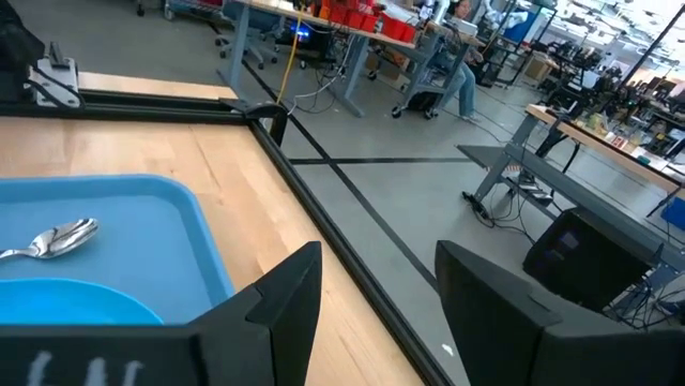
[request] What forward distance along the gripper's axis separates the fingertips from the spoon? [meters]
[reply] 0.216 m
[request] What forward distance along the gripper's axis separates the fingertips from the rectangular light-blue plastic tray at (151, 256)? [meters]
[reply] 0.241 m
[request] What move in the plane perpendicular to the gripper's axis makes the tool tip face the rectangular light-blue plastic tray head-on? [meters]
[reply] left: 0.227 m, down: 0.145 m
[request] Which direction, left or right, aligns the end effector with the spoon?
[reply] left
